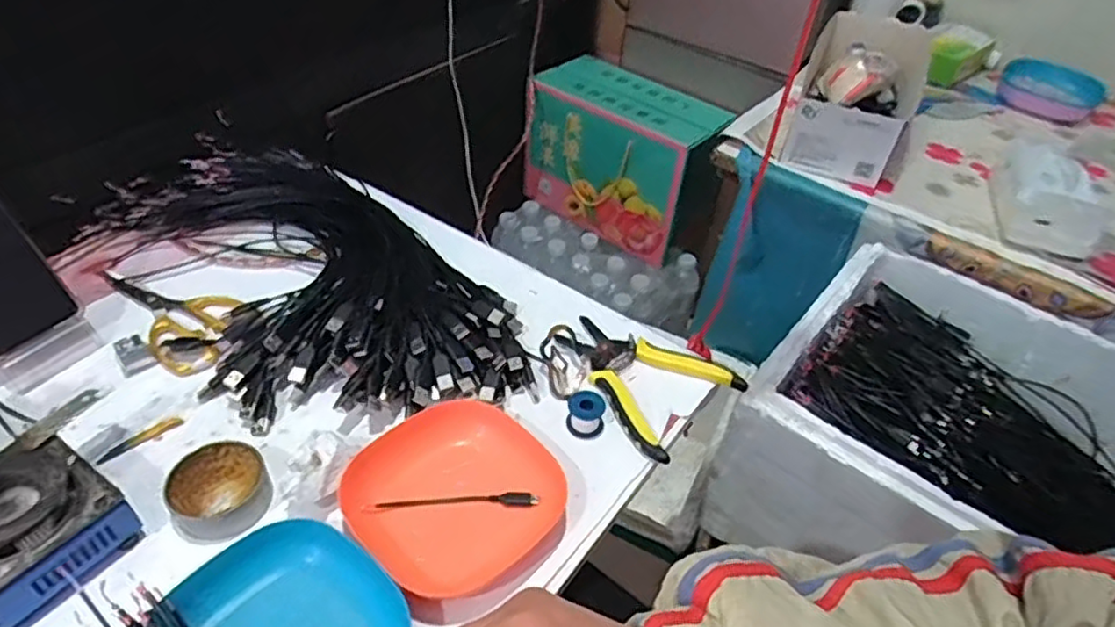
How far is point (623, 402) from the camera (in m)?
0.58
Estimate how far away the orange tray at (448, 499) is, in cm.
48.0
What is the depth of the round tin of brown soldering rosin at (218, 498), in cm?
47.4
